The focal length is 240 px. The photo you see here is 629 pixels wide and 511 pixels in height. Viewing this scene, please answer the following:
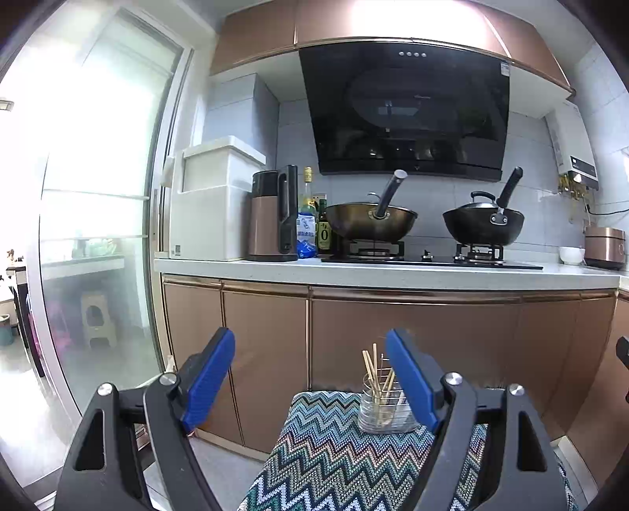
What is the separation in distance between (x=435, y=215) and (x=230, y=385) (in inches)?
43.28

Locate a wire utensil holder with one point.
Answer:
[383, 409]

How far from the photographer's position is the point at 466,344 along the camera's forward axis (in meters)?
0.497

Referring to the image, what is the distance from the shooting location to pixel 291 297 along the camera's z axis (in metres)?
0.600

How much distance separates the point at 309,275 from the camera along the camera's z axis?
1.894 feet

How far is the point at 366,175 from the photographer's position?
1074 millimetres

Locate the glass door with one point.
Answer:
(94,236)

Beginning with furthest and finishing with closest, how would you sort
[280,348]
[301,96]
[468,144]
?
[301,96] → [468,144] → [280,348]

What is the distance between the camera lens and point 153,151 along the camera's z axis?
2.668 ft

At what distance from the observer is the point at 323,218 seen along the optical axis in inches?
41.75

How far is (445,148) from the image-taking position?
85.5 centimetres

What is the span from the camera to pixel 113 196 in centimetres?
67.8

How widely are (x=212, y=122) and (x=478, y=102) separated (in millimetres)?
1126

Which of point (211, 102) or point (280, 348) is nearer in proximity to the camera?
point (280, 348)

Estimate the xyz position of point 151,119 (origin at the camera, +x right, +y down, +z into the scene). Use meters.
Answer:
(-0.725, -0.656, 0.764)

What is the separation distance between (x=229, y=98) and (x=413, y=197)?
97.5 centimetres

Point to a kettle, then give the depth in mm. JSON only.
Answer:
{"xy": [273, 216], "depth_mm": 648}

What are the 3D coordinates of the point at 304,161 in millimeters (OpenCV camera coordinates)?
(-37, -520, 1143)

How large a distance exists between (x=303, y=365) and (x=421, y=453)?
1.254ft

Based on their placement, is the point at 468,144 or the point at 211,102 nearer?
the point at 468,144
